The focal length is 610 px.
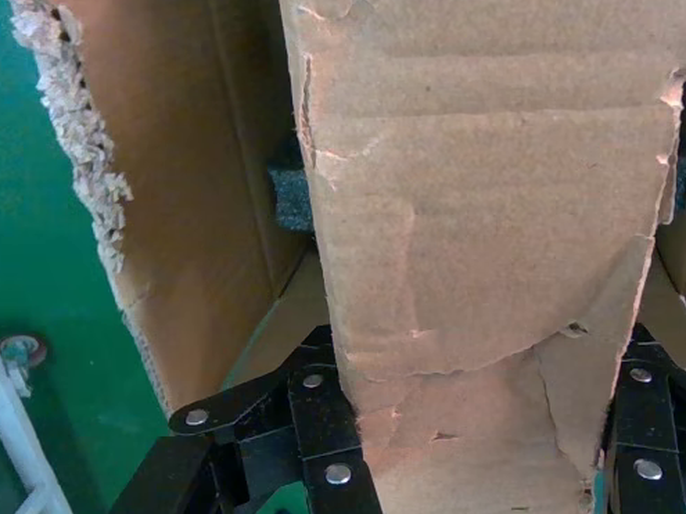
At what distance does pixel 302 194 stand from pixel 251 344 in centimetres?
10.1

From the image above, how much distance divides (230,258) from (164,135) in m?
0.091

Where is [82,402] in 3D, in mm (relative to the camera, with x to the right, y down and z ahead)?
(-649, 371, 1615)

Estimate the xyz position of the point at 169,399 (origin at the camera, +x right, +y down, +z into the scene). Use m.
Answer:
(-0.082, 0.069, 0.301)

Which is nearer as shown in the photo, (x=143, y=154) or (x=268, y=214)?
(x=143, y=154)

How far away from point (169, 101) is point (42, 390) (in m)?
1.530

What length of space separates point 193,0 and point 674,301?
1.055ft

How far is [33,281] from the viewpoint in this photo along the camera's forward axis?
4.685 ft

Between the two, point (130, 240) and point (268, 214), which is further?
point (268, 214)

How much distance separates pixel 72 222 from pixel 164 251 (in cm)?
113.4

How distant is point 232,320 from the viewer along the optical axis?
363mm

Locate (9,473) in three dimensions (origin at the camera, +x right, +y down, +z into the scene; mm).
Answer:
(-791, 522, 1547)

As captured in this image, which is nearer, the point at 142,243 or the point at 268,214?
the point at 142,243

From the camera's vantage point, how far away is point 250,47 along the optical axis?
38.3 cm

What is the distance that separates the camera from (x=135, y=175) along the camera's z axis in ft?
0.886

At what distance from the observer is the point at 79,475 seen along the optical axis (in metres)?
1.786

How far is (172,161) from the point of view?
0.301m

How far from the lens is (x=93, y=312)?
1.447 m

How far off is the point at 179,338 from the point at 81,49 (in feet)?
0.443

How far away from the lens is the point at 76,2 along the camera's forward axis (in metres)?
0.234

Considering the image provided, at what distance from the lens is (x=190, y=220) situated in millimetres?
318
